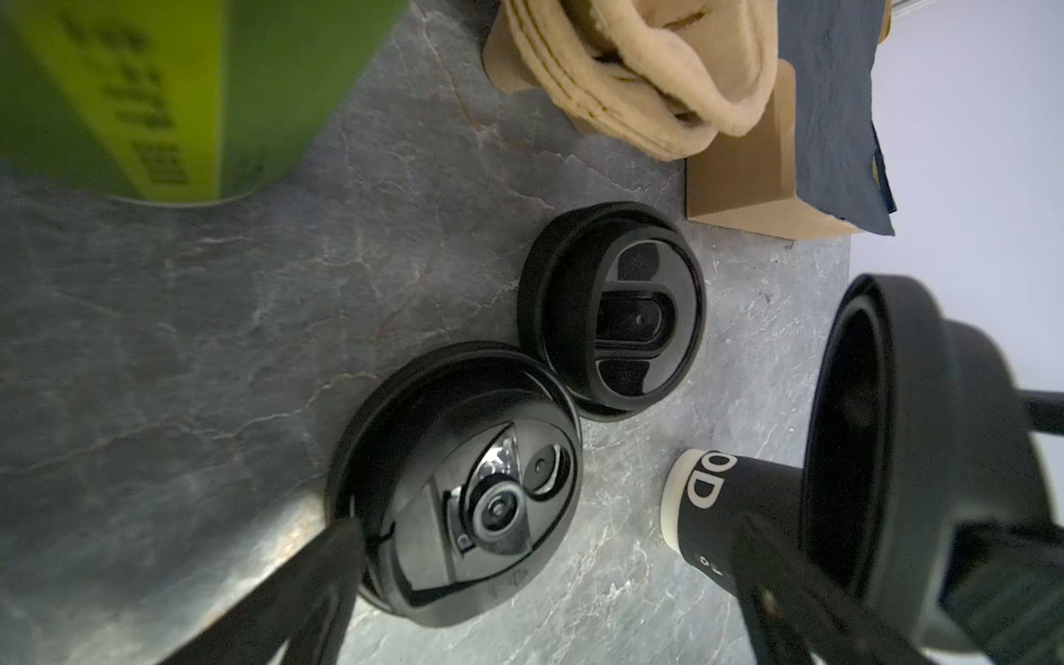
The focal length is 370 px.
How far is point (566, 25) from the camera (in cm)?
8.9
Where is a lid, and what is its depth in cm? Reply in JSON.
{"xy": [611, 292], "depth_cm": 14.3}
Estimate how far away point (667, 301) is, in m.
0.158
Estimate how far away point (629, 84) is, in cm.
10.4
